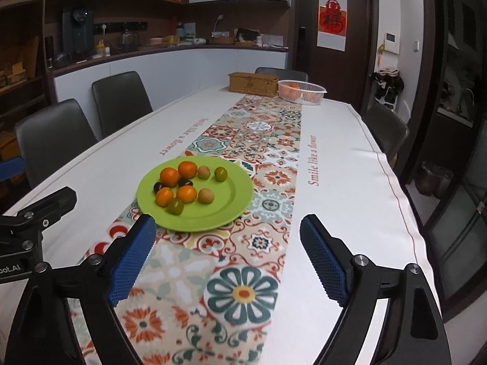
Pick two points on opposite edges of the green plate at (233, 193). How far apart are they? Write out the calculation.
Physical size ≈ 21.4 cm
Opposite edges: (136, 194), (252, 194)
Size in the image = 252 - 136 = 116 px
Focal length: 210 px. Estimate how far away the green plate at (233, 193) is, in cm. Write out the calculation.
Depth = focal length × physical size / size in the image = 210 × 21.4 / 116 = 38.7 cm
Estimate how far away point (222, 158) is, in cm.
51.6
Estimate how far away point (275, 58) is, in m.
1.823
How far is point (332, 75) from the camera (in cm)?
207.7
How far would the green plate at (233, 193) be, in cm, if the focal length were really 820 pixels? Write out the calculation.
Depth = focal length × physical size / size in the image = 820 × 21.4 / 116 = 151.3 cm
